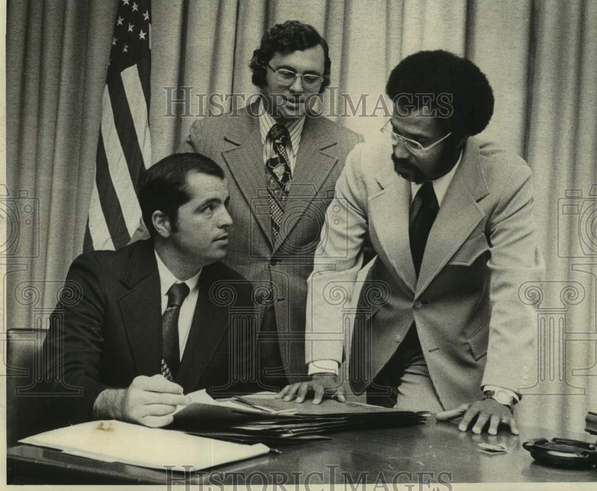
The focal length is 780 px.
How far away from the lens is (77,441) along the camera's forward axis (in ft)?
11.8

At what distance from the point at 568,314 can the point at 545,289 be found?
0.20 m

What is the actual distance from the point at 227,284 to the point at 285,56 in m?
1.25

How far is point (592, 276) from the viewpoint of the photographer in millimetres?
4232

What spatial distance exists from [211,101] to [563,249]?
2058 mm

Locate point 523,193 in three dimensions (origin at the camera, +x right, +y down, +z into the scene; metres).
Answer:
(1.18, -0.27, 4.12)

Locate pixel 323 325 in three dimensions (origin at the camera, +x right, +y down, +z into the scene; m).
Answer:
(0.13, 0.42, 4.14)

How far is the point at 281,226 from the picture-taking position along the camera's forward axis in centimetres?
416

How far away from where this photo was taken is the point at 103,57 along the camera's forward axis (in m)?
4.38

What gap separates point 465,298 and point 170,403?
158 cm

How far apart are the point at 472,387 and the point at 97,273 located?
203cm

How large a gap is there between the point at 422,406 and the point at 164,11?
252 centimetres

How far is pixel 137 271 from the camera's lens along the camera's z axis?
4096 mm

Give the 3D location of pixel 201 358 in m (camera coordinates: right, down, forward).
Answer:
(-0.50, 0.59, 4.09)

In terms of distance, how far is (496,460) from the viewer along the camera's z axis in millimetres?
3449

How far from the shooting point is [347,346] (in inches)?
162

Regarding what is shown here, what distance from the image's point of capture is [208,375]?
161 inches

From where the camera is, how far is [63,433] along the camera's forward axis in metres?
3.75
